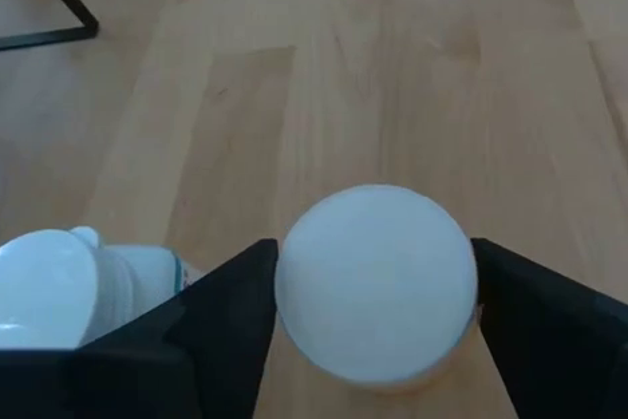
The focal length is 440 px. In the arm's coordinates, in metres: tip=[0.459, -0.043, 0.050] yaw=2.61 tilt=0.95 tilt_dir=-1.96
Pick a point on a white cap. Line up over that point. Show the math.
White cap: at (304, 343)
Going straight down, the gripper lands at: (374, 260)
Error right in the picture ≈ -0.014 m
Error up in the picture ≈ -0.022 m
Picture right, in the arm's axes = (cos(yaw), sin(yaw)) = (cos(2.61), sin(2.61)) = (-0.862, 0.507)
Picture up, in the arm's axes = (-sin(yaw), cos(yaw)) = (-0.507, -0.862)
Move = error right × picture right + error up × picture up = -0.014 × (-0.862, 0.507) + (-0.022) × (-0.507, -0.862) = (0.023, 0.012) m
Target = tip + move = (0.459, -0.043) + (0.023, 0.012) = (0.482, -0.031) m
Distance to move = √(0.023² + 0.012²) = 0.026 m
Already lined up (within 0.02 m)? 0.026 ≥ 0.02, so no
